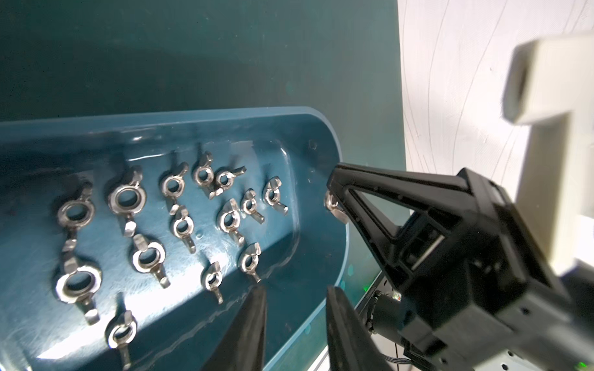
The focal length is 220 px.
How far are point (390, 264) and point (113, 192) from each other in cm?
17.7

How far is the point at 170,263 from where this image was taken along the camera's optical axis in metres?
0.164

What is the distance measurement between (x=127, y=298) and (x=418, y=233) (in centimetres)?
18.9

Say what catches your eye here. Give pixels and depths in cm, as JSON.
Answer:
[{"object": "loose nuts", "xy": [126, 199], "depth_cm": 14.1}]

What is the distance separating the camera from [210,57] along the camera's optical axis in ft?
0.579

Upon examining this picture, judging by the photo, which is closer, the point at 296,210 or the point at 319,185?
the point at 319,185

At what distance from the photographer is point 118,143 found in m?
0.127

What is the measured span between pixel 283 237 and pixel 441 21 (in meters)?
0.553

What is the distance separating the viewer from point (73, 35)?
12.1 cm

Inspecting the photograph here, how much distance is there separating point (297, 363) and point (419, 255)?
0.773 ft

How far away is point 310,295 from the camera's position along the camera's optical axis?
209mm

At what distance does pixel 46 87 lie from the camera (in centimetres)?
11.5

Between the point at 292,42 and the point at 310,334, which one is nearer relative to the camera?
the point at 292,42

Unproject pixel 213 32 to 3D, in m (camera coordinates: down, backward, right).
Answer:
(-0.119, -0.177, -0.069)

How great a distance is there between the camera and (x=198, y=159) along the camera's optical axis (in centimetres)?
17.2

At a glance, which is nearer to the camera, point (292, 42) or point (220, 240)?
point (220, 240)

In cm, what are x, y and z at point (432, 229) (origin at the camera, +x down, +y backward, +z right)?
(2.3, -12.2, 7.6)

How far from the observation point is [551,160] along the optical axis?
3.88 inches
